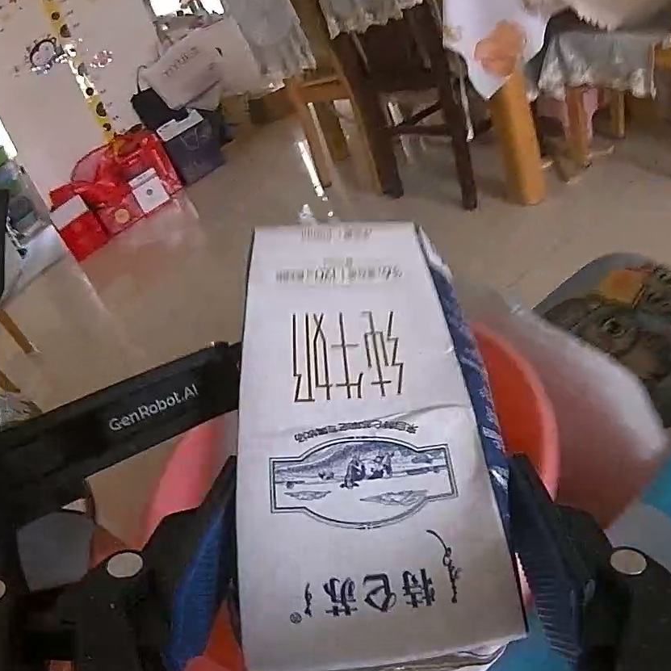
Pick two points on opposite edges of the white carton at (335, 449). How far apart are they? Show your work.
Real size ≈ 5.6 cm
Endpoints: (237, 455), (499, 440)
Size in pixels = √((499 − 237)² + (455 − 440)²) = 262 px
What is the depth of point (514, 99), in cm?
113.5
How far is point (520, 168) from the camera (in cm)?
126.3
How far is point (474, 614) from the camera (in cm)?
8.3
